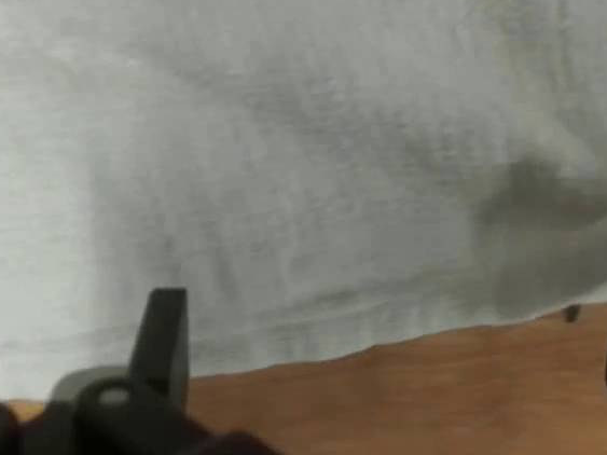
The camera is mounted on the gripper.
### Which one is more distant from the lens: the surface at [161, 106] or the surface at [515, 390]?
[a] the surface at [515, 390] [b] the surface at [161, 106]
a

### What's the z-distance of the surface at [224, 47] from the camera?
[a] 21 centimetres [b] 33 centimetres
a

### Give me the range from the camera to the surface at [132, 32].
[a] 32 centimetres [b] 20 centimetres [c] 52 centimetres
b

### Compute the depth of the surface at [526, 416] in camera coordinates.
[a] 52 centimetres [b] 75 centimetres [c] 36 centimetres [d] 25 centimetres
d

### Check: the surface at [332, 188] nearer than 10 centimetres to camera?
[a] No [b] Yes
a

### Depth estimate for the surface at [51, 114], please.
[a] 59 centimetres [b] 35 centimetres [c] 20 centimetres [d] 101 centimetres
c

